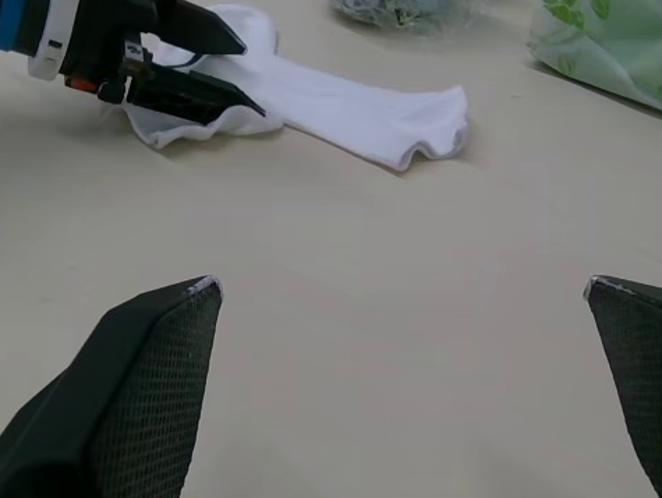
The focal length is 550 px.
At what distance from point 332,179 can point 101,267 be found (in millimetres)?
122

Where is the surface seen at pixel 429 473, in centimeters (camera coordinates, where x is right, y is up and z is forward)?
(3.0, -6.8, 16.4)

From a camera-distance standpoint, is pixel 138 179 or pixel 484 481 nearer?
pixel 484 481

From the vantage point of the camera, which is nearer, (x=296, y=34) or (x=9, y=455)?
(x=9, y=455)

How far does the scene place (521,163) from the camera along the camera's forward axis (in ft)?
1.040

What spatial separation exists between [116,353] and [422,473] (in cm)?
12.3

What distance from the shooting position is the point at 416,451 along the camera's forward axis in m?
0.170

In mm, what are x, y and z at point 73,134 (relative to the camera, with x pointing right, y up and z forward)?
(-135, 60, 292)

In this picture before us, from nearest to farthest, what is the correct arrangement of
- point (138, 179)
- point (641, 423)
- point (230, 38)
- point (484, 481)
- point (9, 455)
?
1. point (9, 455)
2. point (641, 423)
3. point (484, 481)
4. point (138, 179)
5. point (230, 38)

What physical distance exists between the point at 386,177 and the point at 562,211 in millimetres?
95

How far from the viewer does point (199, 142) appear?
299 mm

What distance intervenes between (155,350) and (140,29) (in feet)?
0.811

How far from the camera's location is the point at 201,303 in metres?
0.094

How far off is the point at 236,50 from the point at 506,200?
0.204m

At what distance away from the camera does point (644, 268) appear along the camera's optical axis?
252 millimetres

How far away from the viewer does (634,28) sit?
0.392 meters

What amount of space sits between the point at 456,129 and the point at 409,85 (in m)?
0.089

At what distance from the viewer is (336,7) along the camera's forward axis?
19.59 inches

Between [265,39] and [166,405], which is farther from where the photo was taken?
[265,39]

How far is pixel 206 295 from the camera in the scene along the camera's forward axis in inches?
3.80

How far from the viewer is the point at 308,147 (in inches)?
12.13

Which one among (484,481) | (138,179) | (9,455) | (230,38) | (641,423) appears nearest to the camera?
(9,455)

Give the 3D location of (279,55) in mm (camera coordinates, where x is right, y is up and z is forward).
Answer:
(-38, 143, 404)
